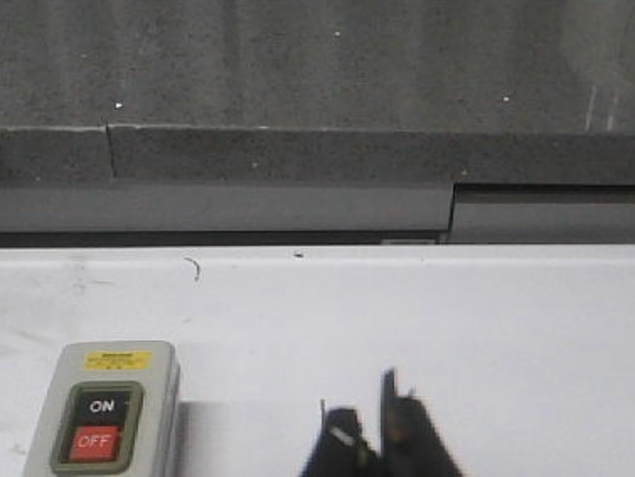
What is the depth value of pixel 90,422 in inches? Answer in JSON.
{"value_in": 14.8}
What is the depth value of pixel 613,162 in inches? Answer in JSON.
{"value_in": 21.2}
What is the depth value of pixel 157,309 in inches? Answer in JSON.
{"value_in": 20.7}
